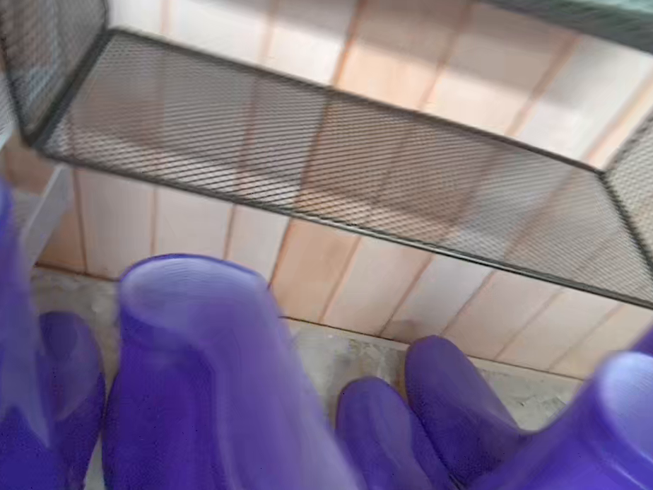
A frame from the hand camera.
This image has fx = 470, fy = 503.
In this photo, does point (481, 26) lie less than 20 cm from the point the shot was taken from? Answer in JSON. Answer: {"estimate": false}
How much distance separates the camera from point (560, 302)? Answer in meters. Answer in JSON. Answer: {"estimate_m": 0.481}
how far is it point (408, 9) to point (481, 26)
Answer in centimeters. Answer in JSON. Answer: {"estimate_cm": 4.8}
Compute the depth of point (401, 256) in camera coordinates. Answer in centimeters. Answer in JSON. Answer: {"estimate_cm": 44.2}
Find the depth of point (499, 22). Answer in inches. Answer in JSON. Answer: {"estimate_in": 12.2}
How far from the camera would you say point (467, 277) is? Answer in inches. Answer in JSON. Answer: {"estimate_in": 18.1}
